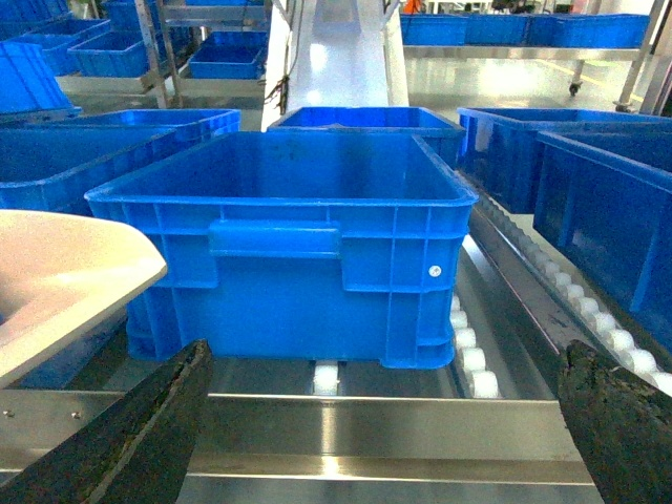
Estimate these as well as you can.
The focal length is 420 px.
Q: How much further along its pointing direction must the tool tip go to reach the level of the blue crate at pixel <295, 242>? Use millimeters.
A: The forward offset of the blue crate at pixel <295, 242> from the gripper's fingertips along the gripper's axis is 211 mm.
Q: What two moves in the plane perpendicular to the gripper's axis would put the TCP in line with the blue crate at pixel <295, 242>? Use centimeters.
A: To line the gripper up with the blue crate at pixel <295, 242> in its own frame, it should move 4.7 cm left and 7.9 cm down.
